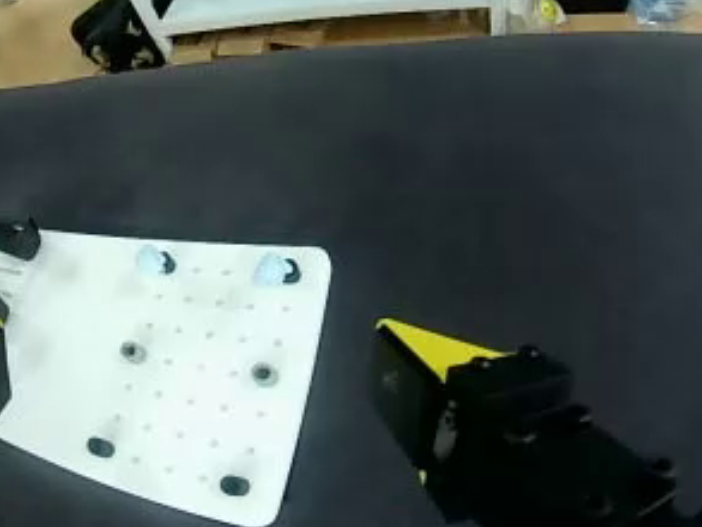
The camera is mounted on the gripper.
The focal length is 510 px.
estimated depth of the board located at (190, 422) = 254 mm.
